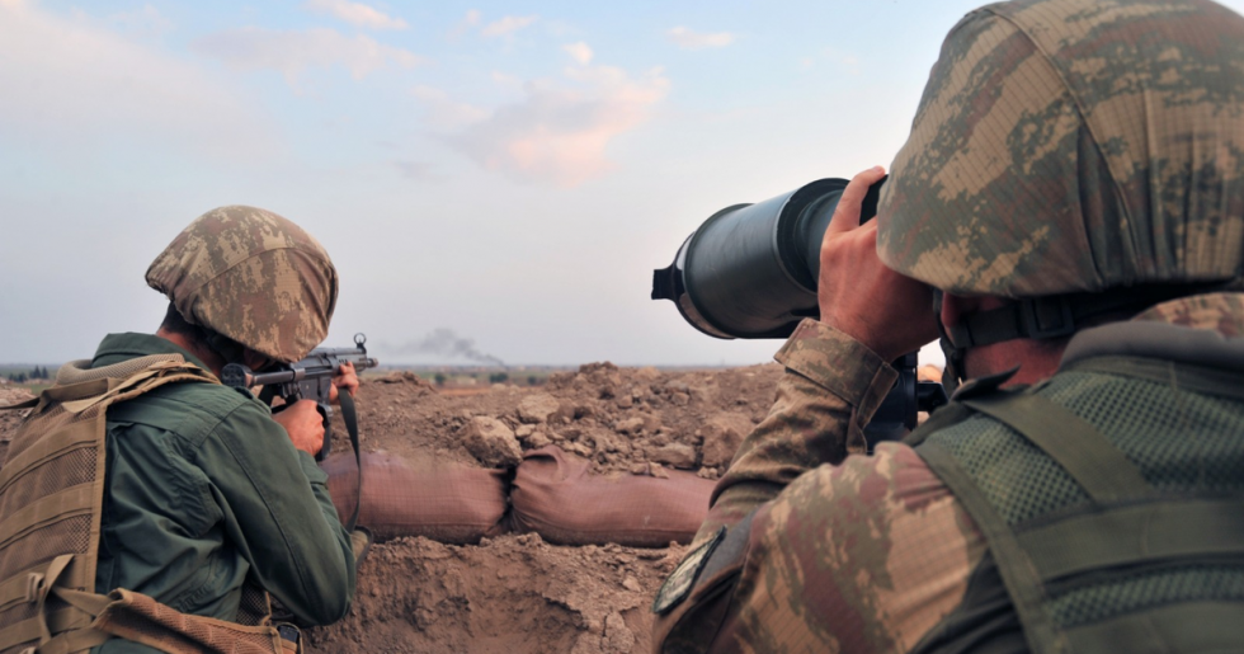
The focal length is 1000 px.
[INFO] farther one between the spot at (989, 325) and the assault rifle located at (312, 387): the assault rifle located at (312, 387)
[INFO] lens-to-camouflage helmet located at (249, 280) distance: 1.49 m
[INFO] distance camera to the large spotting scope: 1.04 m
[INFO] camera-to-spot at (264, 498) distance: 1.28 m
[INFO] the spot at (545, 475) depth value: 1.89 m
